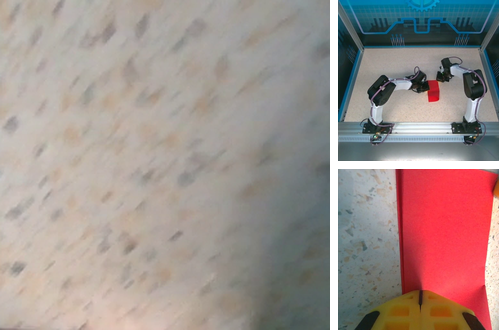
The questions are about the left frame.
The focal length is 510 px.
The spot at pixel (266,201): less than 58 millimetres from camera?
no
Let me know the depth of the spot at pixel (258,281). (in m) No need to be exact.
0.08 metres
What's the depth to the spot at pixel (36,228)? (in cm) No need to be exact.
11 centimetres
